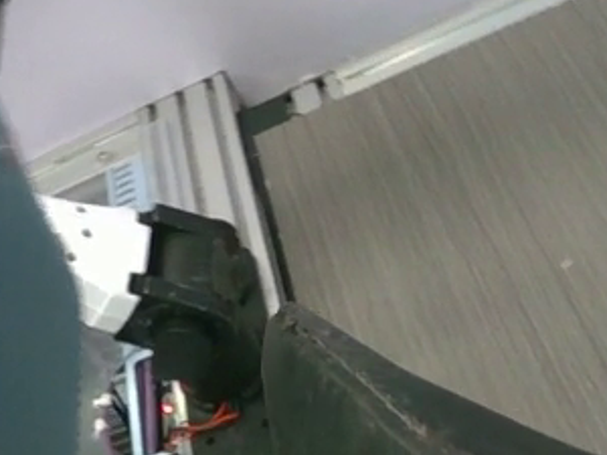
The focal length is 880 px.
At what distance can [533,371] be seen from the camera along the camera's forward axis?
561 millimetres

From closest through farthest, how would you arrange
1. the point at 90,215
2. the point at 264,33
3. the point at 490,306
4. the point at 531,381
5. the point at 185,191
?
the point at 90,215 → the point at 531,381 → the point at 490,306 → the point at 185,191 → the point at 264,33

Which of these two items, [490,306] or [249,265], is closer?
[490,306]

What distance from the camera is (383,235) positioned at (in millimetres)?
655

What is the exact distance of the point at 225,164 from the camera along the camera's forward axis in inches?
29.46

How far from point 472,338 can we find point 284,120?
0.280m

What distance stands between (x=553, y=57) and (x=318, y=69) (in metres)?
0.223

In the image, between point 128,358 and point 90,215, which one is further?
point 128,358

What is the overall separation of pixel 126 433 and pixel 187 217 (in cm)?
18.9

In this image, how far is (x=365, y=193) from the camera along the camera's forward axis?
0.682m

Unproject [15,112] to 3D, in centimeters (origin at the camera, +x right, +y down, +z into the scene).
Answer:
(-27.4, -11.1, 80.5)

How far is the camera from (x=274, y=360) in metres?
0.145

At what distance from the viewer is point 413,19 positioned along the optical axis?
0.828 metres

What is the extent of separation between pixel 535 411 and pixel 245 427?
6.78 inches

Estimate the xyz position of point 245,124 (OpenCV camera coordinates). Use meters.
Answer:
(-0.053, -0.092, 0.790)

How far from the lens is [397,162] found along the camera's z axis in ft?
2.256

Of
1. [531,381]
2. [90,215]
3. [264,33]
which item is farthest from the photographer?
[264,33]

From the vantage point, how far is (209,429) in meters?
0.595

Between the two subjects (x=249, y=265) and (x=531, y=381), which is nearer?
(x=531, y=381)

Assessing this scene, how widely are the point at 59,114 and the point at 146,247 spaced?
366 millimetres

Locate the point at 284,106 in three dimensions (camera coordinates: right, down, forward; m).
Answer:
(-0.020, -0.107, 0.791)

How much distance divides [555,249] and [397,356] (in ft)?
0.385

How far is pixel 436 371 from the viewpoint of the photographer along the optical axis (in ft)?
1.906
